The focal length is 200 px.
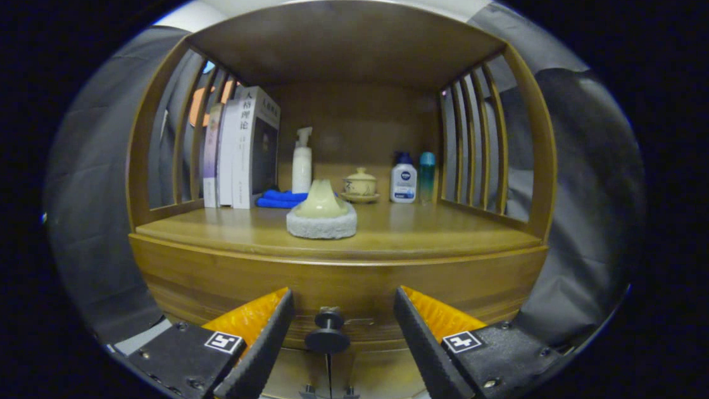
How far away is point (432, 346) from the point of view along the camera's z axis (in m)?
0.063

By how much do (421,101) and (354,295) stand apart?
22.00 inches

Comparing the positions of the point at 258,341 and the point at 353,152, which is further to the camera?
the point at 353,152

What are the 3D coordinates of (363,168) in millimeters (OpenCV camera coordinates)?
(21, -89, 498)

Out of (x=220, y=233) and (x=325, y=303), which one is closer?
(x=325, y=303)

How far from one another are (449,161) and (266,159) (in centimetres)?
42.7

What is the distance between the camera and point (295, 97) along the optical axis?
1.541 ft

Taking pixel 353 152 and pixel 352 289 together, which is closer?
pixel 352 289

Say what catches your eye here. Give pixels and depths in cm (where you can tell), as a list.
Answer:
- small lidded pot [359, 186]: 42.5 cm
- white pump bottle [302, 163]: 44.7 cm
- blue cloth [281, 198]: 35.5 cm
- shelf stand books [244, 151]: 31.9 cm
- dark round knob [328, 335]
- teal bottle [427, 174]: 46.1 cm

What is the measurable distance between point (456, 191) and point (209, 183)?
1.687 ft

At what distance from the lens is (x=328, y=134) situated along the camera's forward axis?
0.487 meters

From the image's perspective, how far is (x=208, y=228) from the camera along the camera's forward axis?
0.190 metres

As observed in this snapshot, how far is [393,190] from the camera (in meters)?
0.473

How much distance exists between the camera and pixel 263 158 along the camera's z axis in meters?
0.393

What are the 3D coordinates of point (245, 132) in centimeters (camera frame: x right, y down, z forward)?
(-19.4, -14.4, 31.3)

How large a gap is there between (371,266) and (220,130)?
38.0 cm

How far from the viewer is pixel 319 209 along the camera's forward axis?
0.191 meters

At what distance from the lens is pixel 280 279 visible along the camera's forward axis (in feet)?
0.475
